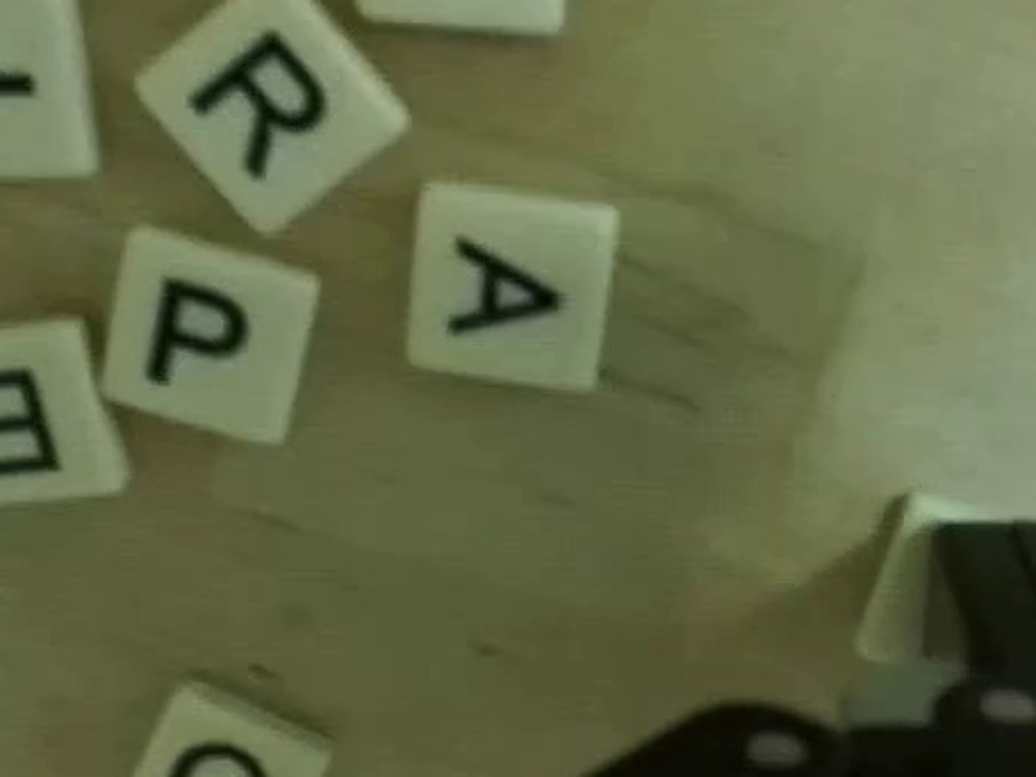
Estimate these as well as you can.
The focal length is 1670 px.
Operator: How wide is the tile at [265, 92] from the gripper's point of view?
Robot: 19mm
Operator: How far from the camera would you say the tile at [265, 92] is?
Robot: 155mm
